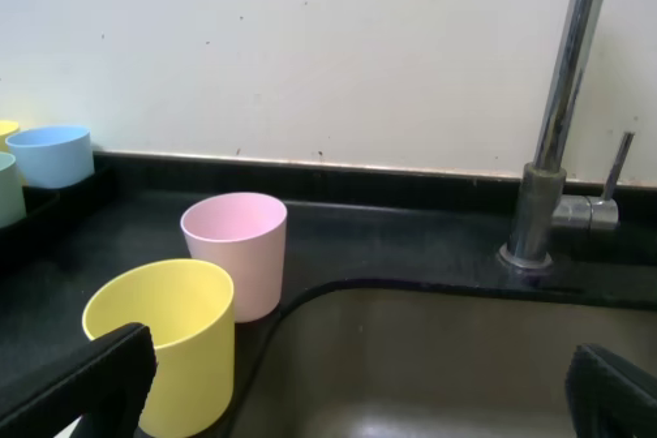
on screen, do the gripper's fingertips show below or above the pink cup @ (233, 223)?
below

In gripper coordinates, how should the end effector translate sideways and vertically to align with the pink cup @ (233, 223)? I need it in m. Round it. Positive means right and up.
(-0.11, -0.10)

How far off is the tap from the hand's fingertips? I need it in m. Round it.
0.32

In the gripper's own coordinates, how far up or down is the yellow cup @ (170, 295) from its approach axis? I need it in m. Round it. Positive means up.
-0.10

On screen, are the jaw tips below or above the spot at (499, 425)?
above

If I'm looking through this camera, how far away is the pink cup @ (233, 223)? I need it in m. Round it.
0.34

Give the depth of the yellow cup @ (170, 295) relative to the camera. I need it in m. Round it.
0.27

